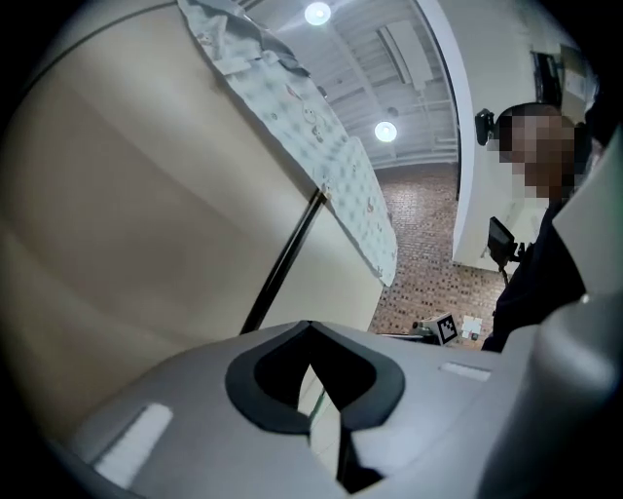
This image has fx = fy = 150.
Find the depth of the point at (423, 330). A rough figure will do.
Looks like 26 cm.
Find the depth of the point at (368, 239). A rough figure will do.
Looks like 70 cm.
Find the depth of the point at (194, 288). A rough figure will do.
Looks like 24 cm.
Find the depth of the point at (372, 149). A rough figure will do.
Looks like 371 cm.
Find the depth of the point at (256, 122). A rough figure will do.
Looks like 28 cm.
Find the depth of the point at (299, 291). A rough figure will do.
Looks like 43 cm.
